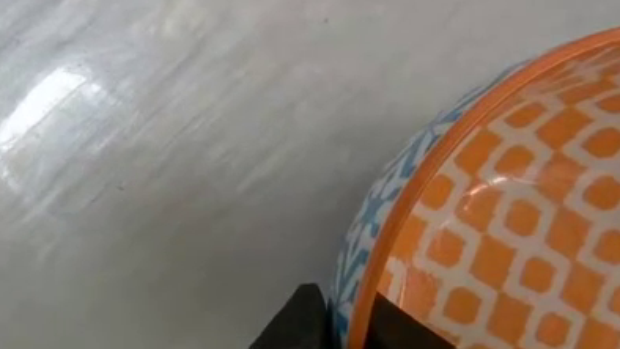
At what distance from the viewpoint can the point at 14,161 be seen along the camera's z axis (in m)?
0.12

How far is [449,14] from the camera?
0.17m

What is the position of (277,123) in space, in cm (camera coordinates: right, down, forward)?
(-0.9, -1.4, 14.6)

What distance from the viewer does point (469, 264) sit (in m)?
0.13

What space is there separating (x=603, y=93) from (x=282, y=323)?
0.09 meters

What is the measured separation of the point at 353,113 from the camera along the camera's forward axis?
0.508ft

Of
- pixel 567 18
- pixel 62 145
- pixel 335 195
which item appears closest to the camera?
pixel 62 145

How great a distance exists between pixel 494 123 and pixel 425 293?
0.145 feet

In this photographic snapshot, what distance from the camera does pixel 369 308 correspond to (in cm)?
8.0

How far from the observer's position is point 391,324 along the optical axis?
0.08 metres

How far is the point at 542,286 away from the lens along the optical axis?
136mm

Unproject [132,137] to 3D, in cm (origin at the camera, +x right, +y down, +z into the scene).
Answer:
(-4.6, -0.9, 13.1)

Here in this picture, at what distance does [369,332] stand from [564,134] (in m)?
0.08

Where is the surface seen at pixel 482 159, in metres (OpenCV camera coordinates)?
(0.042, -0.003, 0.128)

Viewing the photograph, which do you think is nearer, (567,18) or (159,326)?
(159,326)

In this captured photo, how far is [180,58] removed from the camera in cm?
13.7

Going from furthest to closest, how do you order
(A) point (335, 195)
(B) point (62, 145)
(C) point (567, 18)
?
1. (C) point (567, 18)
2. (A) point (335, 195)
3. (B) point (62, 145)

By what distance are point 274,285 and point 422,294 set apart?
1.63 inches

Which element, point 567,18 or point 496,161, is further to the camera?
point 567,18

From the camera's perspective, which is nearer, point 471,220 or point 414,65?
point 471,220

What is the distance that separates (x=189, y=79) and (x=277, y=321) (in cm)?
7.7

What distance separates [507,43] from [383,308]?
0.399 feet

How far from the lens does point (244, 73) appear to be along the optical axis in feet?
0.47
